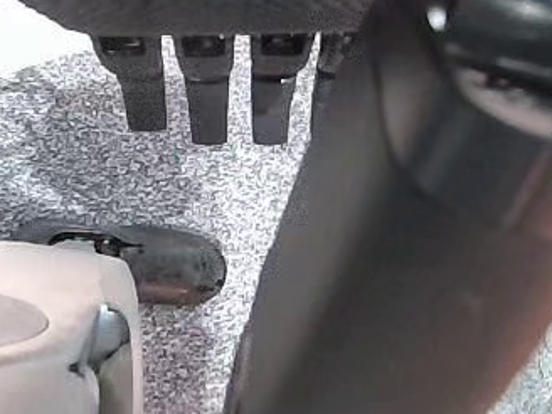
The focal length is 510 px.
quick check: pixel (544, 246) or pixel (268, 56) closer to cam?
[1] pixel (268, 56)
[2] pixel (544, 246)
2
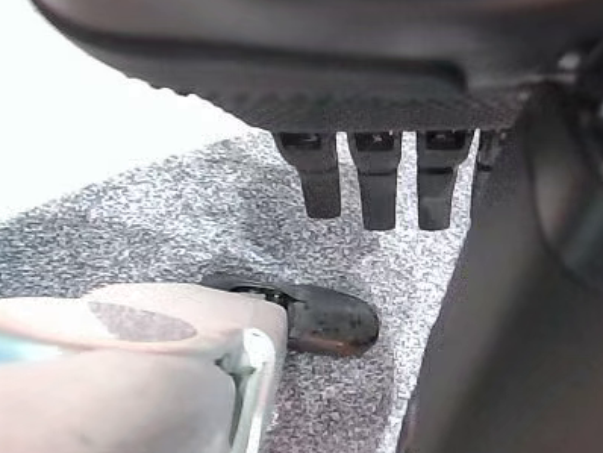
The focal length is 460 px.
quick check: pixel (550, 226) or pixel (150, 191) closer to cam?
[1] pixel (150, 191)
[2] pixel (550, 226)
2
